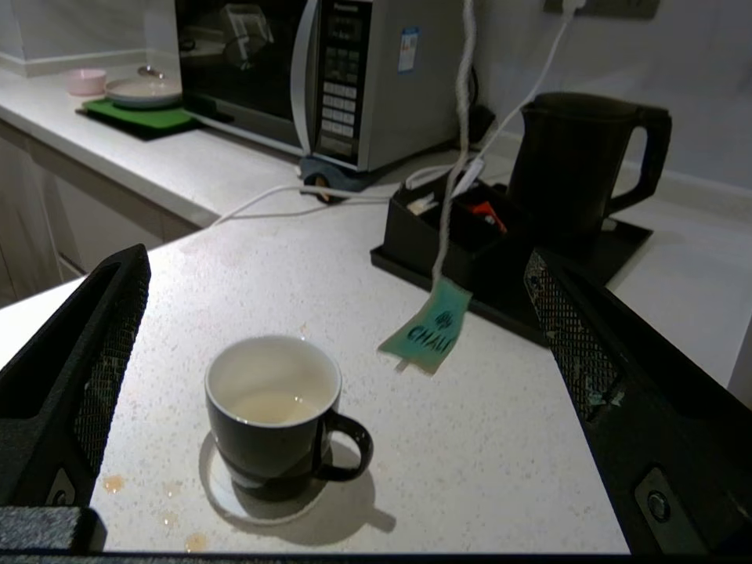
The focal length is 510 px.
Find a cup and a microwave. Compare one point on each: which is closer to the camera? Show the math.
Cup: pixel (274, 377), depth: about 37.9 cm
Microwave: pixel (319, 77), depth: about 75.7 cm
Comparison: 37.9 < 75.7
Closer: cup
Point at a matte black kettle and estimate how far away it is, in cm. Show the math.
Pixel: (580, 126)
Opposite edges: (517, 158), (657, 184)
Size in the image = sqrt((657 - 517)^2 + (184 - 158)^2) = 142 px
True size: about 17.3 cm
Depth = focal length * true size / size in the image = 510 * 17.3 / 142 = 62.1 cm
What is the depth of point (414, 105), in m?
0.816
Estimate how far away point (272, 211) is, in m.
0.759
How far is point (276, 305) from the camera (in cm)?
56.7
